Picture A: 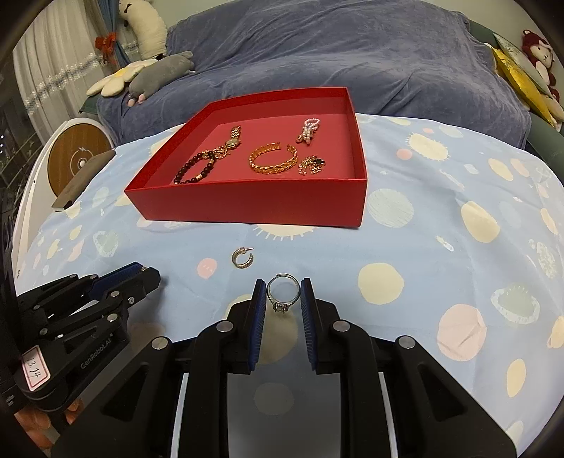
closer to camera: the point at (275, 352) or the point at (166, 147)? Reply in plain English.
The point at (275, 352) is the nearer one.
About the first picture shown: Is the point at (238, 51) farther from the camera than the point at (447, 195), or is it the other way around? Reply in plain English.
I think the point at (238, 51).
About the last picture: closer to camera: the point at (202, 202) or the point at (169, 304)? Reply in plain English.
The point at (169, 304).
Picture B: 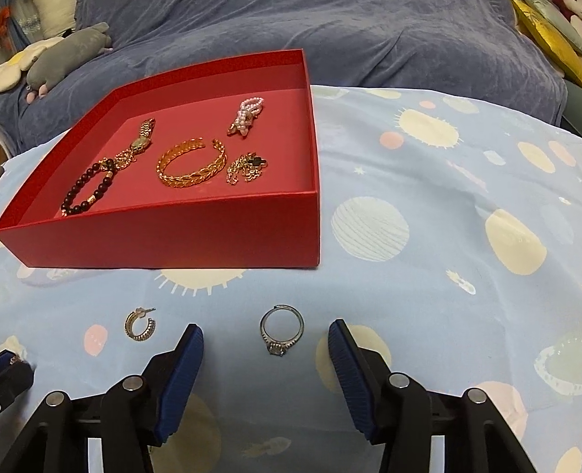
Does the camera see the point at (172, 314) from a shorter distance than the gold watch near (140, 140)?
Yes
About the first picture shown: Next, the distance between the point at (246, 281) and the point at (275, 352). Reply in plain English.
Straight line: 2.3 inches.
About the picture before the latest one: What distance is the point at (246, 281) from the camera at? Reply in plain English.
Depth: 6.3 inches.
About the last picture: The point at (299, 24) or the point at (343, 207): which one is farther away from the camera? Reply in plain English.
The point at (299, 24) is the farther one.
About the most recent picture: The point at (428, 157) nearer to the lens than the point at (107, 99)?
Yes
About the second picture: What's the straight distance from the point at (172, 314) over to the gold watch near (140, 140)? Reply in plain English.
Close to 7.8 inches.
